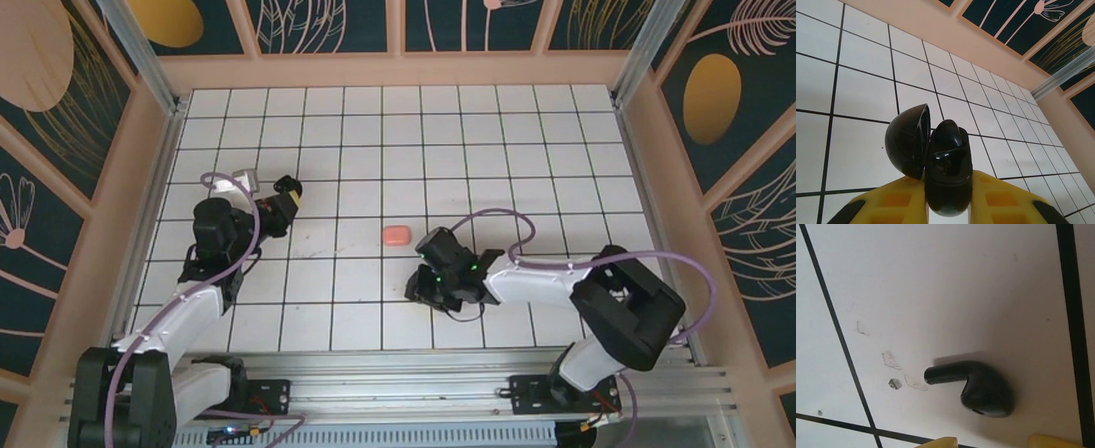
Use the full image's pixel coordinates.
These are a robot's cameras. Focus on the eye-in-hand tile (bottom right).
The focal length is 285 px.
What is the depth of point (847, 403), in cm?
13.9
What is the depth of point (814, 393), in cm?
15.2
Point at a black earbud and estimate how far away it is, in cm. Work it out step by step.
Pixel: (980, 386)
Endpoints: (943, 364), (1014, 409)
Size in pixels = √((1014 - 943)² + (409 - 364)²) = 84 px
True size ≈ 2.7 cm
Depth = focal length · true size / size in pixels = 285 · 2.7 / 84 = 9.2 cm
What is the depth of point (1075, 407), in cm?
7.9
